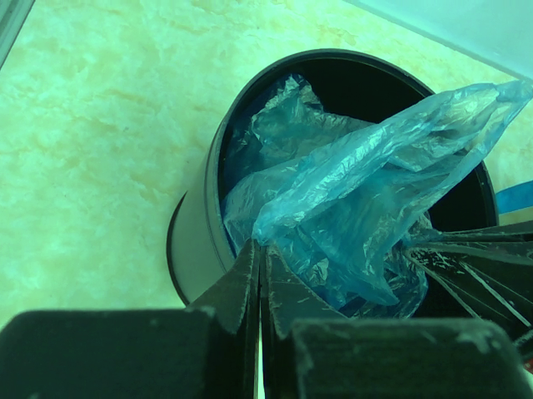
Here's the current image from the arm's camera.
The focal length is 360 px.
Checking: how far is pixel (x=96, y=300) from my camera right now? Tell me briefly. It's roughly 400 millimeters from the lens.
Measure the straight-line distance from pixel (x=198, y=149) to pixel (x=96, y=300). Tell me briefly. Somewhere around 226 millimeters.
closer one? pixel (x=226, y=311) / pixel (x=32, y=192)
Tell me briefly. Pixel (x=226, y=311) sits closer.
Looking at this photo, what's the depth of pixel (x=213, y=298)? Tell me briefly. The depth is 86 millimeters.
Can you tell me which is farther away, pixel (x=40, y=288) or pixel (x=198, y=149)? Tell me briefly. Pixel (x=198, y=149).
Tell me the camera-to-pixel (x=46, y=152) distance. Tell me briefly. About 424 millimeters from the camera.
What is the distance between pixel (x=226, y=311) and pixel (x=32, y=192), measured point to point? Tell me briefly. Somewhere around 424 millimeters.
